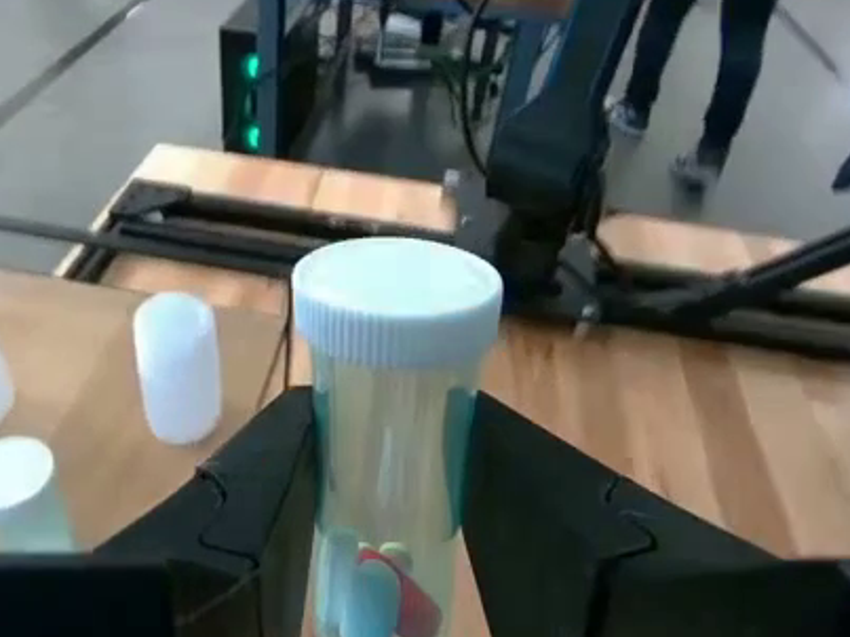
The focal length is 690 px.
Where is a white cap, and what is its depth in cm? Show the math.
Position in the image: (397, 298)
Endpoints: (294, 303), (500, 303)
Span in pixels = 500 − 294 = 206 px
Actual span ≈ 2.7 cm
Distance from the camera = focal length × actual span ÷ span in pixels = 690 × 2.7 ÷ 206 = 9.0 cm
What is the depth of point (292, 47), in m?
1.814
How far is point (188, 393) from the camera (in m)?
0.286
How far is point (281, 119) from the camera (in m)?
1.882
